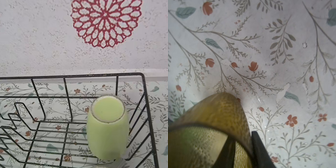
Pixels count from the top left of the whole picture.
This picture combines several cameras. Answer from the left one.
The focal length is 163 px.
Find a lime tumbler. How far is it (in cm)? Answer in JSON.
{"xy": [107, 131], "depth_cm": 26.0}
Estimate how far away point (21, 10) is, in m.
0.424
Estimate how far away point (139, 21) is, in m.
0.402
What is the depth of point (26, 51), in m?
0.511
